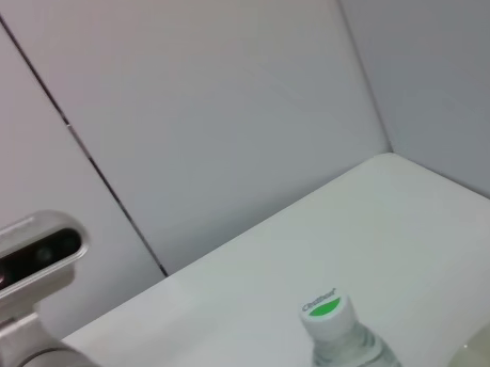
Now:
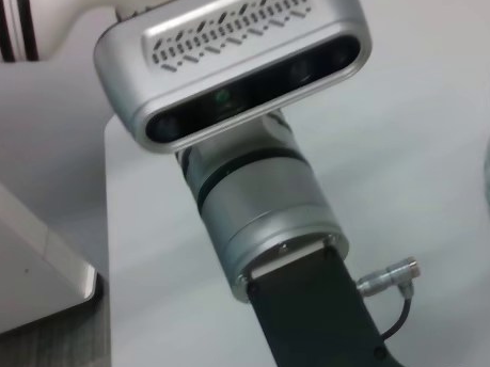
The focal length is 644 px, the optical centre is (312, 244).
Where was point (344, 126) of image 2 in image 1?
[213, 363]
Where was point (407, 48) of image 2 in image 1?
[261, 291]
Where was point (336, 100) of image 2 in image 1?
[205, 342]
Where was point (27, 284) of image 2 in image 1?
out of view
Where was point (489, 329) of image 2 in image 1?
out of view
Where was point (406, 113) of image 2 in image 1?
[265, 345]
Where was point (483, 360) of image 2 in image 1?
out of view
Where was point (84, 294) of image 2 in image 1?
out of view
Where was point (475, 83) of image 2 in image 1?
hidden
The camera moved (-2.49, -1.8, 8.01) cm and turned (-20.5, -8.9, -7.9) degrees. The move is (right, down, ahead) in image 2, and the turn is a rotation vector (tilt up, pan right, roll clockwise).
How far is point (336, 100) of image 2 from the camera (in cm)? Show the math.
Same point in image 1: (205, 342)
Lens distortion: small
With the camera's turn undone = (205, 342) rotated by (20.5, 8.9, 7.9) degrees = (310, 101)
Disparity in x = 310 − 336 = -26 px
Pixels from centre = 310 − 312 = -2 px
Depth = (focal length × move right − pixels from centre × move ahead) ÷ disparity = (644 × (-2.49) − (-2) × 8.01) ÷ (-26) = (-1603.56 − (-16.02)) ÷ (-26) = -1587.54 ÷ (-26) = 61.1 cm
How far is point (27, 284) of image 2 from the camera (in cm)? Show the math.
Same point in image 1: out of view, so can't triangulate
Estimated depth ≈ 146.2 cm
